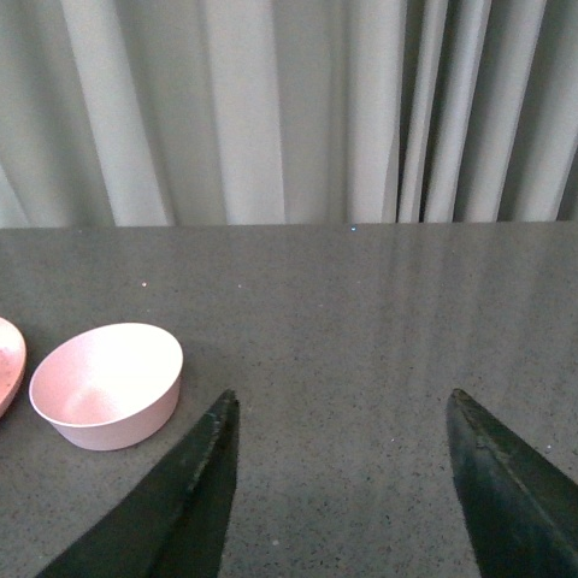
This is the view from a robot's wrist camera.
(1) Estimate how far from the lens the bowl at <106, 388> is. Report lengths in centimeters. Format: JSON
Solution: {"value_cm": 42.8}
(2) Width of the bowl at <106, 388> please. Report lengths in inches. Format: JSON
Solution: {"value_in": 4.7}
